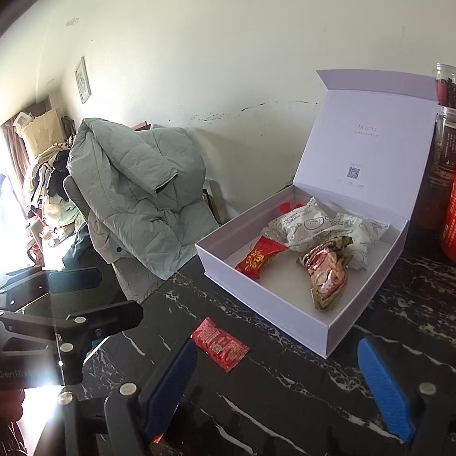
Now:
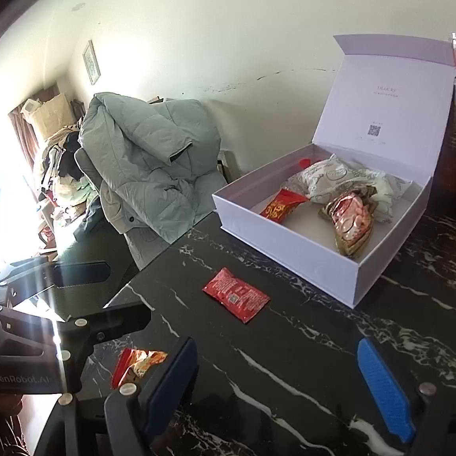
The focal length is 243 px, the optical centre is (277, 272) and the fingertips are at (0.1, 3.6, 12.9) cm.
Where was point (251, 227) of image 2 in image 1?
[232, 279]
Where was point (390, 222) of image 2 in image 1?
[365, 271]
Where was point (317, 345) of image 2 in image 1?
[292, 392]
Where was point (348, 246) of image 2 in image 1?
[323, 299]
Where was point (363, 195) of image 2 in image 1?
[338, 249]
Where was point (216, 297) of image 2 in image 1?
[201, 347]
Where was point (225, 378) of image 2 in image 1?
[211, 421]
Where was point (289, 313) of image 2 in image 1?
[268, 363]
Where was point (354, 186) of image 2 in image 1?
[331, 236]
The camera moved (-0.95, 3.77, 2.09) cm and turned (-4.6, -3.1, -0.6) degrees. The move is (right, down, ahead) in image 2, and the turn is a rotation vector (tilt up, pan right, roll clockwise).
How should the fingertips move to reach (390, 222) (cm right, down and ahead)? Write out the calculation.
In image 1: (365, 271)
Lens distortion: too large to triangulate
Estimated depth: about 28.5 cm
Right of the camera: about 14.7 cm
Down from the camera: about -6.5 cm
From the fingertips = (right, down, depth) - fingertips = (14.7, -6.5, 28.5) - (0.1, 3.6, 12.9) = (14.6, -10.1, 15.6) cm
Between the fingers? no
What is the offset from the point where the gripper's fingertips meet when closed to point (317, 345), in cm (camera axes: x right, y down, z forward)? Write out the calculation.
In image 1: (292, 392)
Lens distortion: too large to triangulate
Estimated depth: about 21.2 cm
Right of the camera: about 3.7 cm
Down from the camera: about 6.6 cm
From the fingertips = (right, down, depth) - fingertips = (3.7, 6.6, 21.2) - (0.1, 3.6, 12.9) = (3.6, 3.0, 8.3) cm
Between the fingers? no
